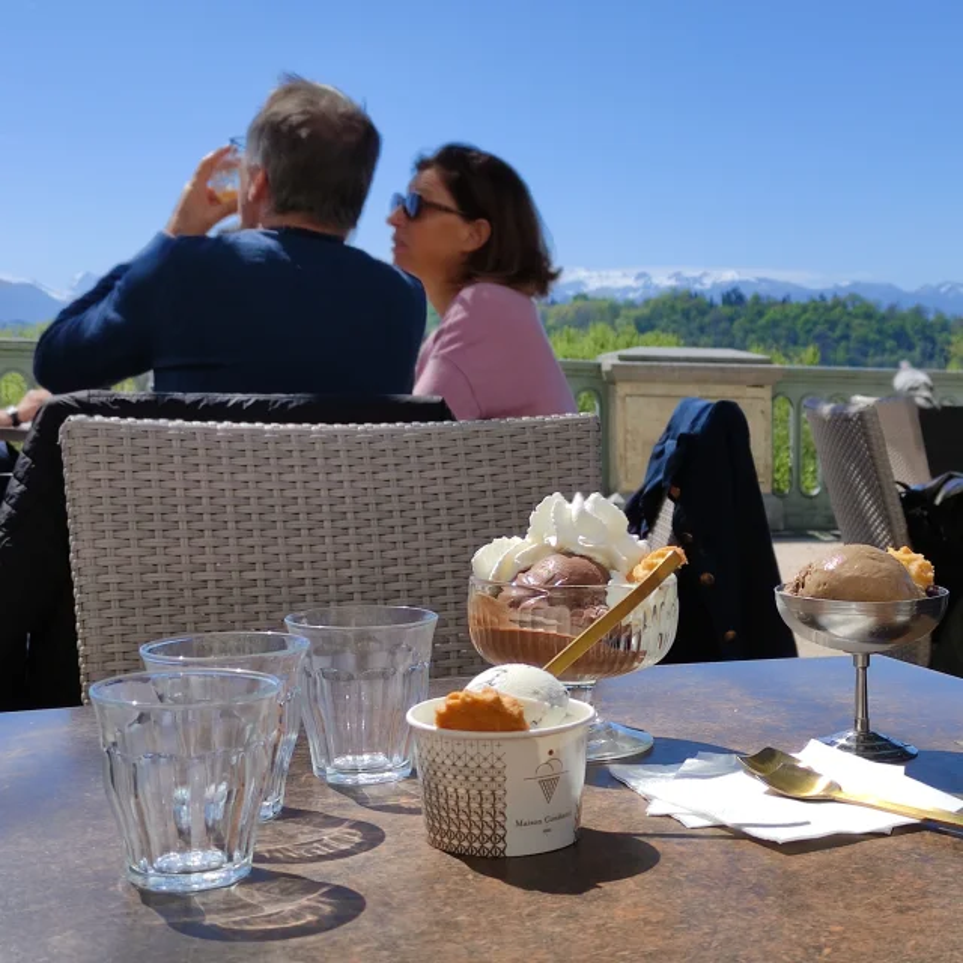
| the ice cream cup located at column 501, row 784 camera range | 88.8 cm. |
| range to the empty water glass located at column 187, row 771 | 85.8 cm. |
| depth difference (the surface at column 286, row 587 farther than the glass sundae bowl located at column 558, row 625) | 36.2 cm. |
| the gold spoon located at column 614, row 616 depth (from camera) | 100.7 cm. |
| camera proximity the surface at column 530, row 468 vs the surface at column 36, row 738 | The surface at column 36, row 738. |
| the scoop of caramel ice cream located at column 855, row 577 z distance from camera | 107.2 cm. |
